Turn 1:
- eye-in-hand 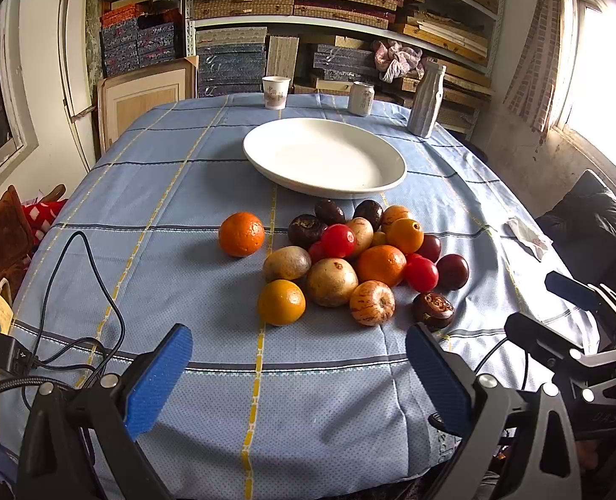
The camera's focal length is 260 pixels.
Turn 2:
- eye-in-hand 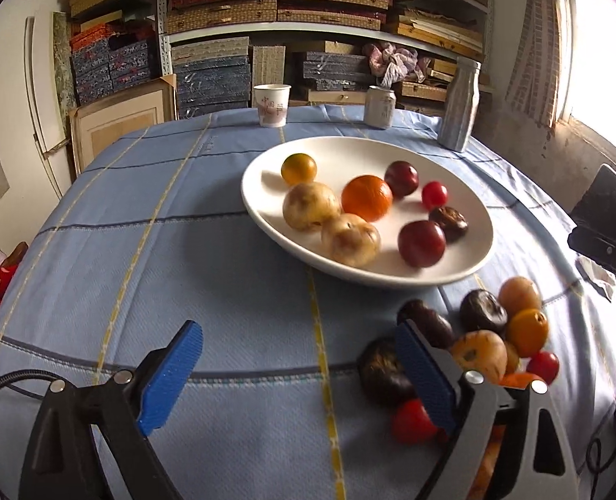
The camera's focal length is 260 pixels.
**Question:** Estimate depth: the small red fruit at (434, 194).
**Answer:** Roughly 24.9 cm.

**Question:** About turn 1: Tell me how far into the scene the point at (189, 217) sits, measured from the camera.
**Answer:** Roughly 29.6 cm.

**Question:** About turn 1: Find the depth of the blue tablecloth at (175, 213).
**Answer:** Roughly 30.0 cm.

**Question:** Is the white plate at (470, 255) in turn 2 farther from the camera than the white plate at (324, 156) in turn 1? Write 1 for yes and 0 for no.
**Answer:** 0

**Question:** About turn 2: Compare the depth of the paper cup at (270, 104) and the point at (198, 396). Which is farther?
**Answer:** The paper cup at (270, 104).

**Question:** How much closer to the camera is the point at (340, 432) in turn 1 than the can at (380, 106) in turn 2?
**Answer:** 33.0 cm.

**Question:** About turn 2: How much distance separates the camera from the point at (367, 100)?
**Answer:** Roughly 47.7 cm.

